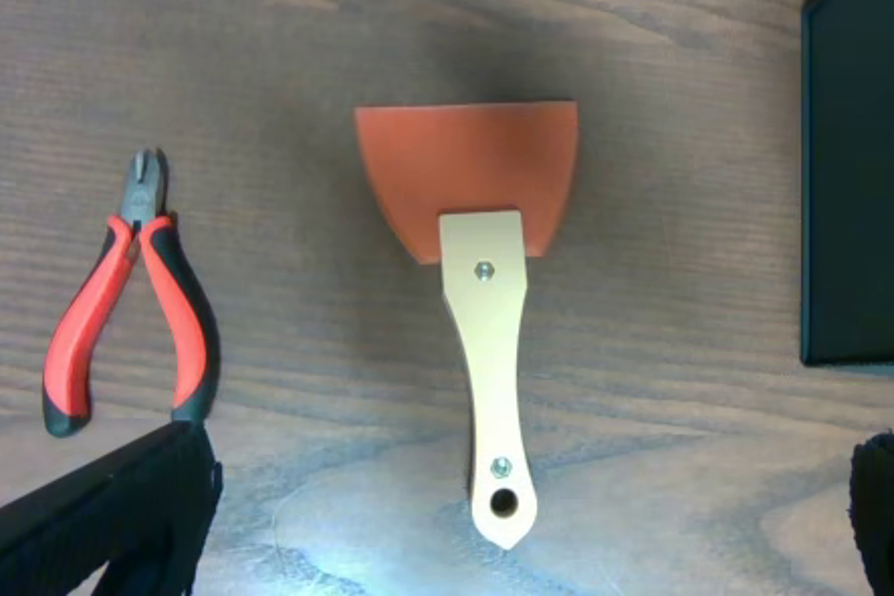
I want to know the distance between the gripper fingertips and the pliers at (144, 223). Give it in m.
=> roughly 0.222m
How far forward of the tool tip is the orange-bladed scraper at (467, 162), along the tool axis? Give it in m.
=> roughly 0.193m
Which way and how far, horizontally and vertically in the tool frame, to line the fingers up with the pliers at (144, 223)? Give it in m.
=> 0.153m to the left / 0.035m down
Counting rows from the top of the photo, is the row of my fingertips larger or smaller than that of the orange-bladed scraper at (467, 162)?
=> larger
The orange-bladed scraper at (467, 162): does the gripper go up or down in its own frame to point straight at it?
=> down
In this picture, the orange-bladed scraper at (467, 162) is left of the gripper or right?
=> left
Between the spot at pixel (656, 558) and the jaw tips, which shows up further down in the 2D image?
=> the spot at pixel (656, 558)
